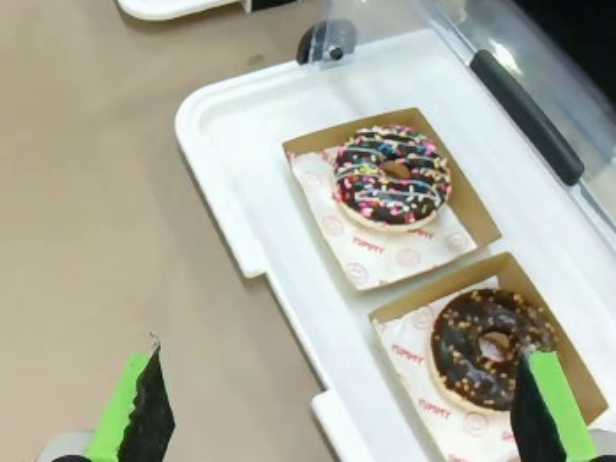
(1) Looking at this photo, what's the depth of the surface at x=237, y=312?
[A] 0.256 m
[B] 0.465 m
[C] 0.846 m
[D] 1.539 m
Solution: [B]
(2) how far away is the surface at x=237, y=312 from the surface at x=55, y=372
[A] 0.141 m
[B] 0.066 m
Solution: [A]
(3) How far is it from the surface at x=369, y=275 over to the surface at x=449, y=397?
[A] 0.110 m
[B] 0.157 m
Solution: [A]
